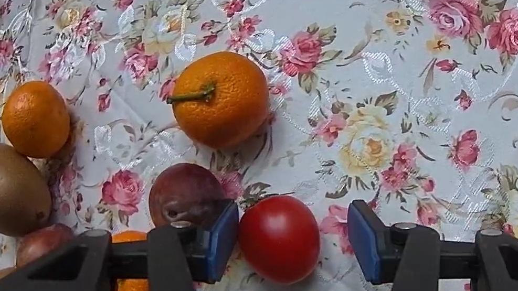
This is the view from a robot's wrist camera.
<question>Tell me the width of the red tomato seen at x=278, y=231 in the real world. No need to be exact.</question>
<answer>3 centimetres</answer>
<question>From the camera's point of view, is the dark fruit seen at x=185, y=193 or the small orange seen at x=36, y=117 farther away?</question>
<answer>the small orange</answer>
